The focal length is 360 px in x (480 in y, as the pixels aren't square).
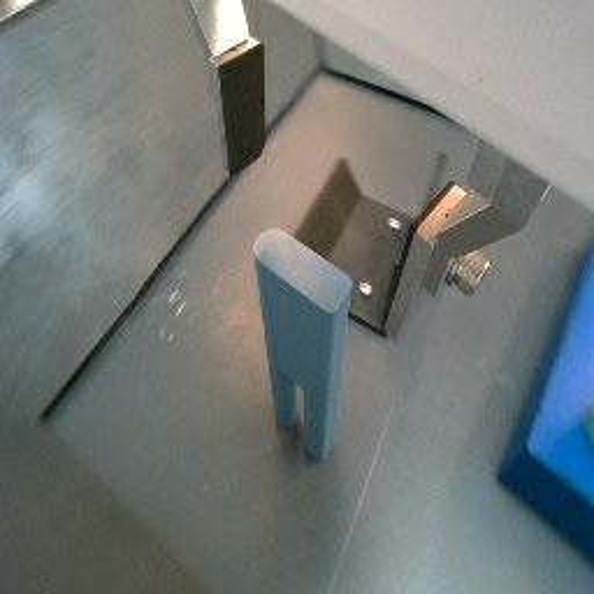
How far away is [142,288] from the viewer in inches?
14.61

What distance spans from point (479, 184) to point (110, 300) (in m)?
0.334

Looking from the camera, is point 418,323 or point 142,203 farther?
point 142,203

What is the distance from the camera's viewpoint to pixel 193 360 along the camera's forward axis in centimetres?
33.1

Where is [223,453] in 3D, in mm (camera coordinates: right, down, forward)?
(-53, 93, 291)

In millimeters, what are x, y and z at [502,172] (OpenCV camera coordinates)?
(49, -22, 83)

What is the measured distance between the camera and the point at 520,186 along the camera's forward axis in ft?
0.268

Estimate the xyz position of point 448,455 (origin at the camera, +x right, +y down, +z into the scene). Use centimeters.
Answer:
(12.5, 9.2, 28.4)

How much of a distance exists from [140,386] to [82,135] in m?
0.189

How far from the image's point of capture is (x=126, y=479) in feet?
0.931

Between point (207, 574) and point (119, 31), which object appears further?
point (119, 31)

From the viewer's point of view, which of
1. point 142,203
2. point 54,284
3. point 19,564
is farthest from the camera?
point 142,203

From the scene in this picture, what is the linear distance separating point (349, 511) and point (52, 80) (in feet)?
1.264

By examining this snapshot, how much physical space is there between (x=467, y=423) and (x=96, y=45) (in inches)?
17.26

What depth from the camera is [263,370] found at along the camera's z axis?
32.5 cm

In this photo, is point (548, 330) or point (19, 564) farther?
point (548, 330)

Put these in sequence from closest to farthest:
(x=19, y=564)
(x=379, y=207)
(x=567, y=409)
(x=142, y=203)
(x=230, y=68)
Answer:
1. (x=230, y=68)
2. (x=19, y=564)
3. (x=567, y=409)
4. (x=142, y=203)
5. (x=379, y=207)

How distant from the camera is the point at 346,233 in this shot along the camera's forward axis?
388 mm

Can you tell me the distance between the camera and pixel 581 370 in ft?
0.849

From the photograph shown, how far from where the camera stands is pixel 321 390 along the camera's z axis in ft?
0.705

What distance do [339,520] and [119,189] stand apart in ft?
0.998

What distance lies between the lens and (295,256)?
18.3 cm

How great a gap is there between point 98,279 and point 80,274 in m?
0.016
